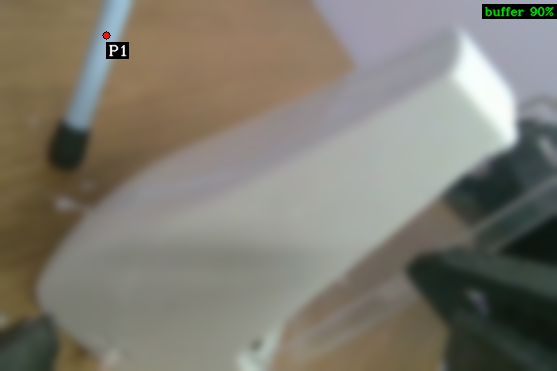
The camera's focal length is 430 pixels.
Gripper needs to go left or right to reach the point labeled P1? left
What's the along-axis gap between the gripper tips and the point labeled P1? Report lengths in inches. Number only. 6.1
